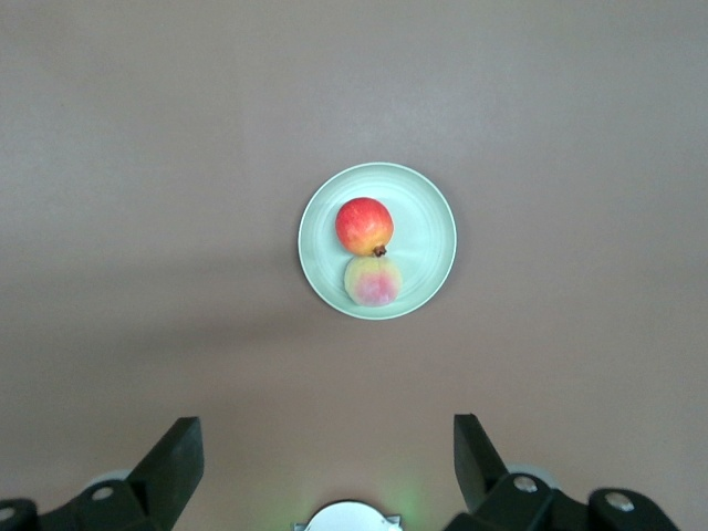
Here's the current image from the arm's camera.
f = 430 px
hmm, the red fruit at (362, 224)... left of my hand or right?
right
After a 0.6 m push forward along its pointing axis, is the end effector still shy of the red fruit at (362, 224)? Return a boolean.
false
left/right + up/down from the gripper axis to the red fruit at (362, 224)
right 0.022 m and up 0.070 m
